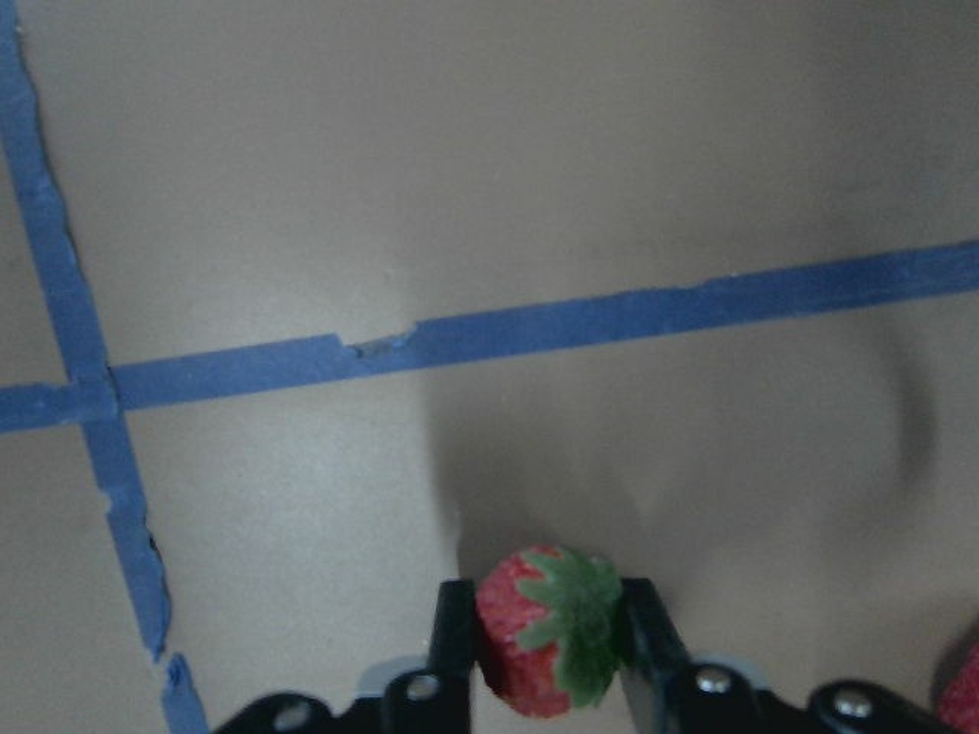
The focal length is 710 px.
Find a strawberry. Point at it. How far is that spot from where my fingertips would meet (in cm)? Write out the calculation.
Where the fingertips would meet: at (545, 624), depth ≈ 16.0 cm
Strawberry: at (548, 600), depth ≈ 13.6 cm
Ahead = object depth - fingertip depth = 13.6 - 16.0 = -2.4 cm
Right of the fingertips ≈ -0.1 cm
Down from the fingertips ≈ -1.4 cm
Distance = √(ahead² + right² + down²) = √((-2.4)² + (-0.1)² + (-1.4)²) = 2.8 cm
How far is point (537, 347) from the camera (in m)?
0.147
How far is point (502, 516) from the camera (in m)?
0.156
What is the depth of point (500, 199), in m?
0.141
